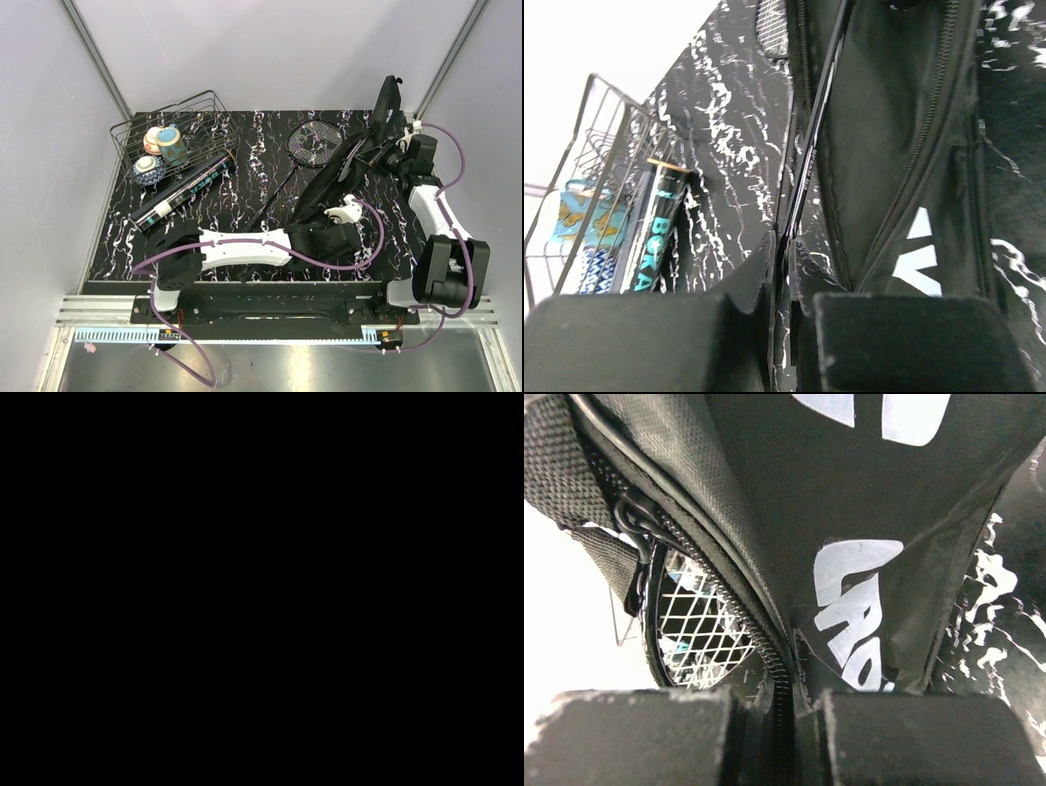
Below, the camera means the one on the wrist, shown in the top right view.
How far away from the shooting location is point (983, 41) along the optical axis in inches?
10.54

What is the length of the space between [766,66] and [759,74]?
0.015 metres

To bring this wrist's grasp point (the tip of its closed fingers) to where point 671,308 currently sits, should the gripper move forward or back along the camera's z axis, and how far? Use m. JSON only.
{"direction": "back", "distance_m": 0.111}

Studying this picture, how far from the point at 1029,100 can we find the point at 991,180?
6.5 centimetres

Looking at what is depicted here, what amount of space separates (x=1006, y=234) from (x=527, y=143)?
0.846 metres

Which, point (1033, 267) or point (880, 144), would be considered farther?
point (880, 144)

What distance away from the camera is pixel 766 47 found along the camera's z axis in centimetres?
45.1

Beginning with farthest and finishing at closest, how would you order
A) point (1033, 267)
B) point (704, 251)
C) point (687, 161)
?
point (687, 161) > point (704, 251) > point (1033, 267)

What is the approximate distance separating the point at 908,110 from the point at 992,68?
7.0 centimetres

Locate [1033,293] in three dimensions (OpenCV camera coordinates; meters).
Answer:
(0.170, 0.064, 0.216)

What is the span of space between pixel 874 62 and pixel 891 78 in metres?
0.021

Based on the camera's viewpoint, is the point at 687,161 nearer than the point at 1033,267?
No

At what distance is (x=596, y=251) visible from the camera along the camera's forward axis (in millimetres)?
518

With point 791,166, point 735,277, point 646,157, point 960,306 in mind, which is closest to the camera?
point 960,306

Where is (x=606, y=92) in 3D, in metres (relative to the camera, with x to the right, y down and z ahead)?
(-0.351, -0.207, 0.613)

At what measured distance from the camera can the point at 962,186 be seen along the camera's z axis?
0.256 m

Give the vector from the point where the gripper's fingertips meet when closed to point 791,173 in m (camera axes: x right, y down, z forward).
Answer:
(0.008, -0.049, 0.228)

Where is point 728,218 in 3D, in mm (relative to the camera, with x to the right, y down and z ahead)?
(-79, 26, 435)

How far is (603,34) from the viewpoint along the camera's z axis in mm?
549

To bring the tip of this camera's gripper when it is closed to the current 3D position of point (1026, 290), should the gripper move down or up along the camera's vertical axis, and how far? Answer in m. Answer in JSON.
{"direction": "down", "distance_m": 0.044}

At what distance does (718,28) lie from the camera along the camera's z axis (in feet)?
1.803

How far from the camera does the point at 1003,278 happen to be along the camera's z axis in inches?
9.01

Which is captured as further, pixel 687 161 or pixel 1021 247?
pixel 687 161

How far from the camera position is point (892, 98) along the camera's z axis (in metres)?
0.295

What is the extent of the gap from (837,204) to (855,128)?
7.6cm

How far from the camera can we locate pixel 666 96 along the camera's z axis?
0.622 m

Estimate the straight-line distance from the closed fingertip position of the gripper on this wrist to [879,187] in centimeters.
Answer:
17.7
